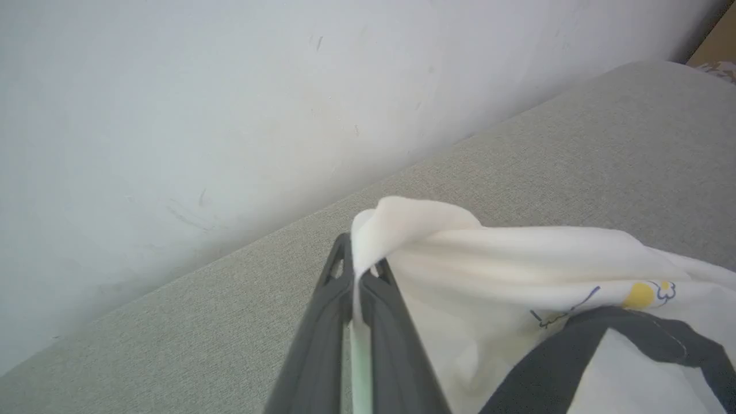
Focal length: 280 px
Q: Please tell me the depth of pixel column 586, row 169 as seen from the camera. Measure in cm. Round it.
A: Roughly 33 cm.
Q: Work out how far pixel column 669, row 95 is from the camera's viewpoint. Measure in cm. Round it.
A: That's 43 cm.
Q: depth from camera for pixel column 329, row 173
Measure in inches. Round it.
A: Looks like 17 in.
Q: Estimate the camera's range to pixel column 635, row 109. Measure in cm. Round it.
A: The depth is 41 cm.
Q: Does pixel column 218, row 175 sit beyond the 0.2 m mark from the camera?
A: Yes
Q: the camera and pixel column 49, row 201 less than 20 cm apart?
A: No
